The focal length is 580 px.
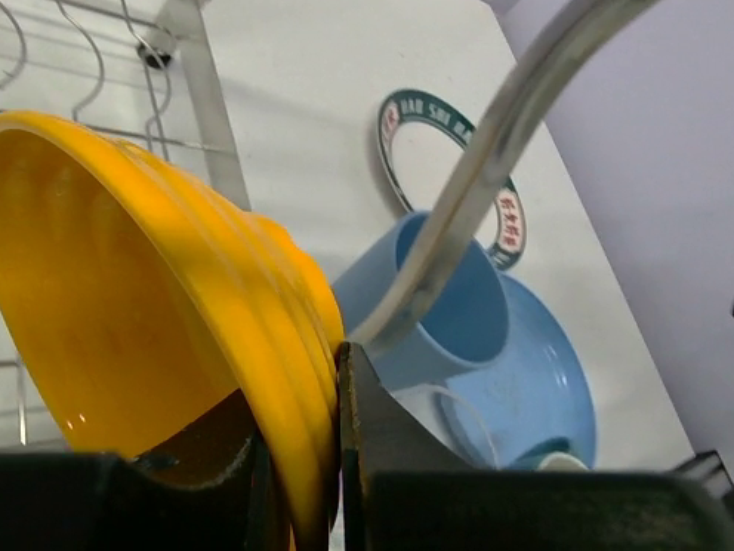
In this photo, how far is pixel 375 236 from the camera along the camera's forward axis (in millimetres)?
479

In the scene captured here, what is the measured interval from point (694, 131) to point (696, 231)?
12.8cm

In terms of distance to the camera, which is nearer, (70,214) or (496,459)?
(70,214)

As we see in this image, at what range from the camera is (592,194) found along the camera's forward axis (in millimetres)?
839

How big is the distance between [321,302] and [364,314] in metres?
0.148

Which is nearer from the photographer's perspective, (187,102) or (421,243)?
(421,243)

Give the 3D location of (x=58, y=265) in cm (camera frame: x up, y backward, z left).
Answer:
(0.3, -16.7, 9.1)

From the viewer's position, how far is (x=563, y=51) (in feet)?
0.598

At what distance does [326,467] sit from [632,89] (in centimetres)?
84.5

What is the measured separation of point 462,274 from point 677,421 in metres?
0.522

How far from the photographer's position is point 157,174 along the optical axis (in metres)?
0.104

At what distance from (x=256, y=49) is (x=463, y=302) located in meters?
0.293

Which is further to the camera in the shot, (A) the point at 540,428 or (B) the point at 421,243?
(A) the point at 540,428

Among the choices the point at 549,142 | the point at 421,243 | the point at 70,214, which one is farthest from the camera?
the point at 549,142

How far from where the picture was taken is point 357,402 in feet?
0.331

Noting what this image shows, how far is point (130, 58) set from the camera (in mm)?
389

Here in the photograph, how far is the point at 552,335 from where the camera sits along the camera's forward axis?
1.822 ft

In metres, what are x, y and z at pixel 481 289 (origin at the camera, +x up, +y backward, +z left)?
(-0.008, -0.329, -0.064)

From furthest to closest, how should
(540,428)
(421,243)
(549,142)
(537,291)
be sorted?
(549,142) > (537,291) > (540,428) > (421,243)

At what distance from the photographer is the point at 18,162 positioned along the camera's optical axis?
14.5cm

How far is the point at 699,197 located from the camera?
74.4 cm

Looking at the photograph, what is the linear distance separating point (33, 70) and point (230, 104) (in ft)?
0.451

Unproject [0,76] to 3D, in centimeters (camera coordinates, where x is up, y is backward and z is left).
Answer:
(11.3, -31.8, 20.7)
